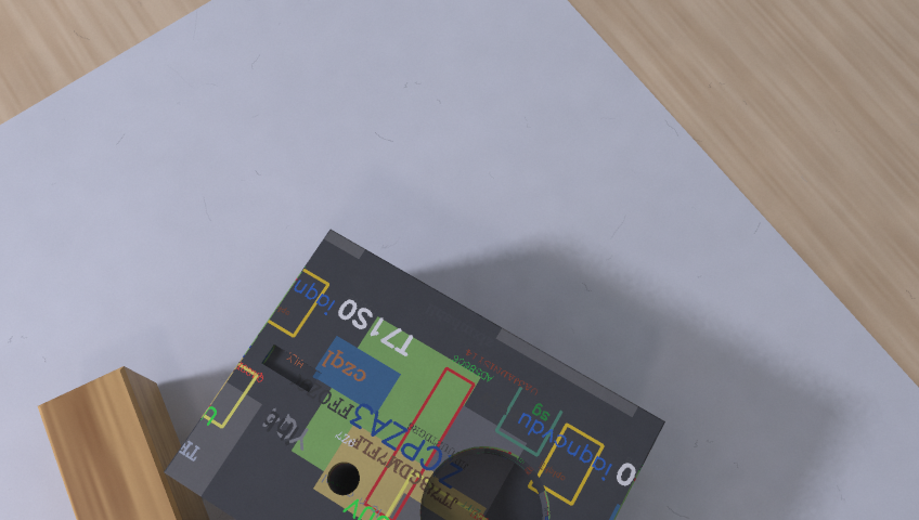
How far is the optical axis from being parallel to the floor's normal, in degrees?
18 deg
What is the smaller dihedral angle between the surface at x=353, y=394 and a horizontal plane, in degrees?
0 deg
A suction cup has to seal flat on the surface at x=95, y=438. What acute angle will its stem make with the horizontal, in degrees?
90 deg
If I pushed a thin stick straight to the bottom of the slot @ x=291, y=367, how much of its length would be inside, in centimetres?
0.3cm
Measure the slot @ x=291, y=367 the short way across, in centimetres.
0.7cm
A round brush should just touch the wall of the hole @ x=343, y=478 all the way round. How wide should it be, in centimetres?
1.0cm
